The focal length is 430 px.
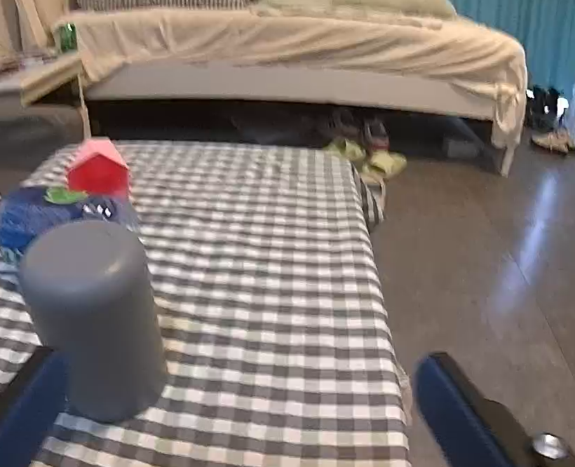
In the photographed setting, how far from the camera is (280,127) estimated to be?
6.554 ft

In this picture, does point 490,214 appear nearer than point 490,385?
No

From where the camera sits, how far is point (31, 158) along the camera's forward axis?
92.6 centimetres

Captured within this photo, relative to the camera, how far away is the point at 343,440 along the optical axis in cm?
22.6

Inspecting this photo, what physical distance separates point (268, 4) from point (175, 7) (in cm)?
40.7

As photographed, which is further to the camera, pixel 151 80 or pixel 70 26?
pixel 151 80

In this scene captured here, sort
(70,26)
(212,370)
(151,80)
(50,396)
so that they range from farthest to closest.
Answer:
(151,80)
(70,26)
(212,370)
(50,396)

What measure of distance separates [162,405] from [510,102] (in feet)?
5.857

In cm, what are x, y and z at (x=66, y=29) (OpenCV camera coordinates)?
(-80.6, -76.7, 133.1)

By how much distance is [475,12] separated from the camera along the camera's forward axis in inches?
109.58

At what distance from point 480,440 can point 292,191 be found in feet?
1.322

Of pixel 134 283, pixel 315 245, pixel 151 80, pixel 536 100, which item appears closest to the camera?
pixel 134 283

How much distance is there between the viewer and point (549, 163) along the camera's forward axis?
2.013 m

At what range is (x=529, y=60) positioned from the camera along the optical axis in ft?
9.673

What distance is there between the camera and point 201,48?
1.550 m

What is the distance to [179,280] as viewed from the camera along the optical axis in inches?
13.19

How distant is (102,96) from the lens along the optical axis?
1.609 m

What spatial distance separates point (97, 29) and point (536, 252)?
185.0cm

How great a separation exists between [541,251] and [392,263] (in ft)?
1.942

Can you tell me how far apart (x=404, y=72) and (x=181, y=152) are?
4.245ft

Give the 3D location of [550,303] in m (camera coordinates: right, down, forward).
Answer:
(0.777, 0.205, 1.091)

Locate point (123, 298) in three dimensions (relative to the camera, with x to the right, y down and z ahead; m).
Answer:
(-0.076, 0.031, 0.190)

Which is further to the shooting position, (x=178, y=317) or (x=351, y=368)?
(x=178, y=317)
